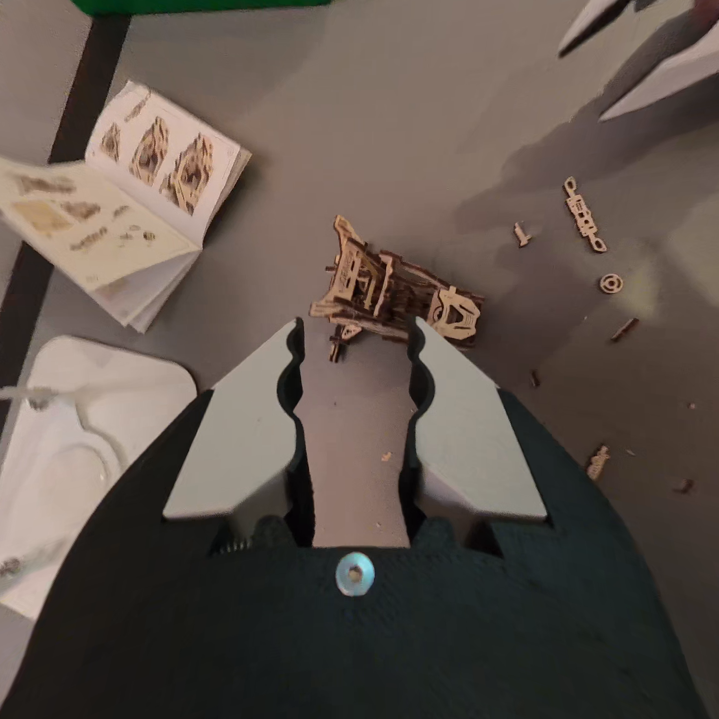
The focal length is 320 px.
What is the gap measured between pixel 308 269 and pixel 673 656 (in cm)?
24.7

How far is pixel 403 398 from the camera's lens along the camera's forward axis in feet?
0.742

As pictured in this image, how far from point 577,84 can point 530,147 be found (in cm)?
5.4

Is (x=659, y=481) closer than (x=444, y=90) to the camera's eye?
Yes

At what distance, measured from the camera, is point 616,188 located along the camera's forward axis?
21.4cm

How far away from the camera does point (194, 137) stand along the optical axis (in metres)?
0.254

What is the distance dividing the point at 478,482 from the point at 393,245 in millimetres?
204

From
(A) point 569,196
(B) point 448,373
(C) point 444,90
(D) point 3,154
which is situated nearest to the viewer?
(B) point 448,373

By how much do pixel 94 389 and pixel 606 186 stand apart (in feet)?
1.385

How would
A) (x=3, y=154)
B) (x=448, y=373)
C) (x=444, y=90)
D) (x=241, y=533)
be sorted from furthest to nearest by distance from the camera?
(x=3, y=154)
(x=444, y=90)
(x=448, y=373)
(x=241, y=533)

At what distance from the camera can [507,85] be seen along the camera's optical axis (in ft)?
0.766

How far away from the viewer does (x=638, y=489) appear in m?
0.196

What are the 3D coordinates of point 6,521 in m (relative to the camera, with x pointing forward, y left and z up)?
(0.269, 0.300, -0.138)

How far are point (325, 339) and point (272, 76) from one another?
23.9cm

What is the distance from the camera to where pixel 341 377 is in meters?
0.236

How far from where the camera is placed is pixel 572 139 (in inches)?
8.73

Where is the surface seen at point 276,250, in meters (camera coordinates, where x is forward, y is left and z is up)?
(0.255, 0.068, 0.088)

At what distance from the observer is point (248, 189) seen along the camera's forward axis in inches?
10.43

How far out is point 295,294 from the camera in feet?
0.815

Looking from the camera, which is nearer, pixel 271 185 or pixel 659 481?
pixel 659 481

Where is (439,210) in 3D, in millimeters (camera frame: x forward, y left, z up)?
(234, -59, 111)

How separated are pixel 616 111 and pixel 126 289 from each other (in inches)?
13.68
